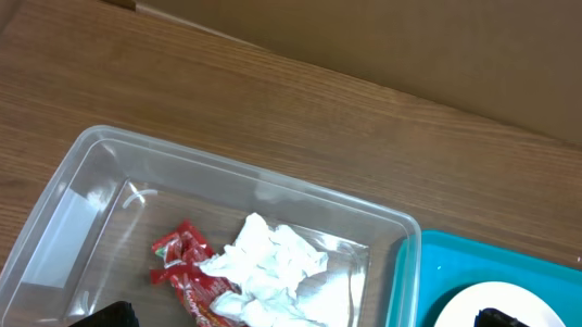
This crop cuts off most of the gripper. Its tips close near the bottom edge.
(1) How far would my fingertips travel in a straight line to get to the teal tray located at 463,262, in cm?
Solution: 39.3cm
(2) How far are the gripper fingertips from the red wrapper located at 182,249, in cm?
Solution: 28.6cm
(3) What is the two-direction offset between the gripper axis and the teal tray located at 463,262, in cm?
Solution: right: 19.4cm, then down: 19.1cm
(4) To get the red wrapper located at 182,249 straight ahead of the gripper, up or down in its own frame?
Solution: down
